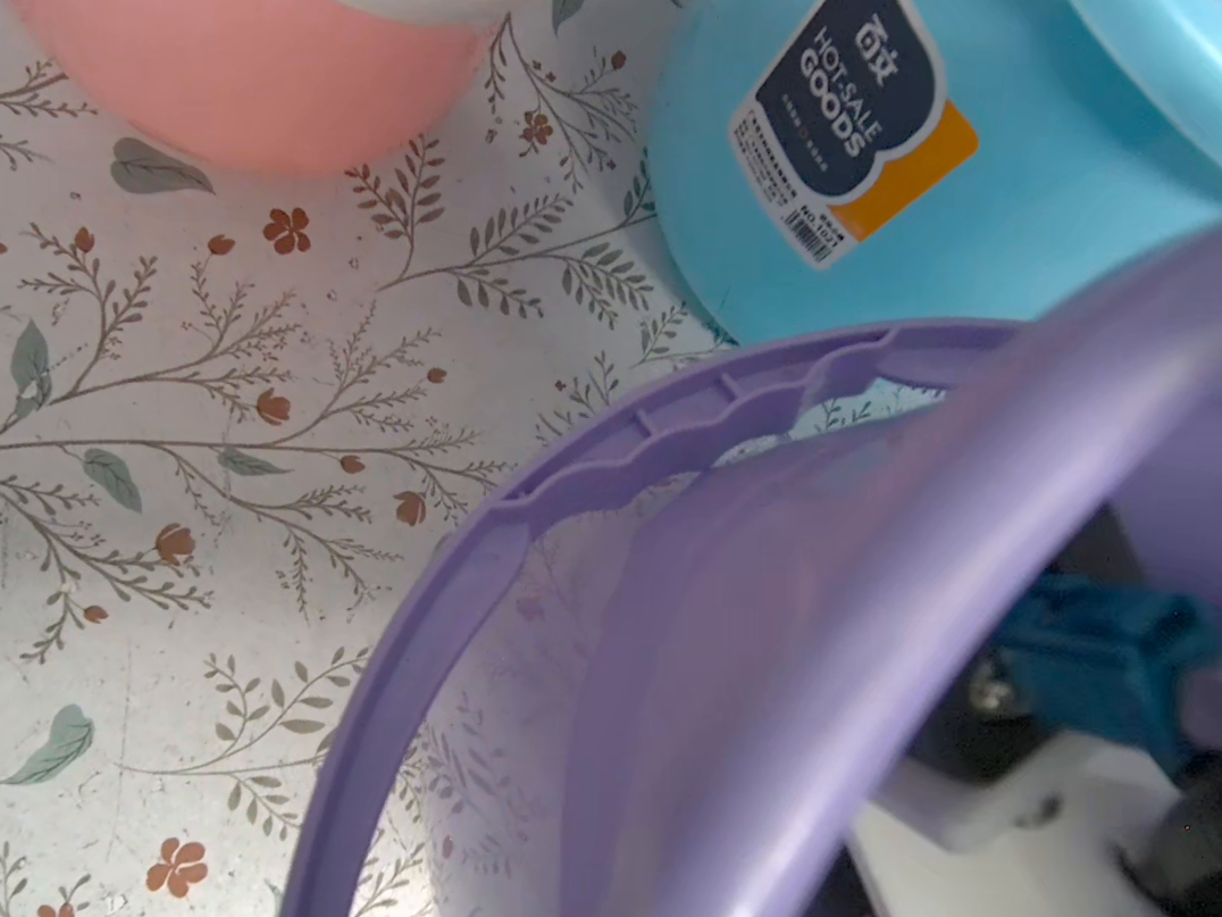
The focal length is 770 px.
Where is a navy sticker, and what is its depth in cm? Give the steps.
Position in the image: (848, 92)
Opposite edges: (779, 146), (915, 25)
Size in the image = √((915 - 779)² + (146 - 25)²) = 182 px
Real size ≈ 4.4 cm
Depth = focal length · real size / size in the image = 770 · 4.4 / 182 = 18.6 cm
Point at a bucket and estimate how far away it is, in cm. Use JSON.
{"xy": [1144, 55], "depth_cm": 13.9}
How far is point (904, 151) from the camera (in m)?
0.19
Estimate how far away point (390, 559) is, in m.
0.26
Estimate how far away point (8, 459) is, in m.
0.23
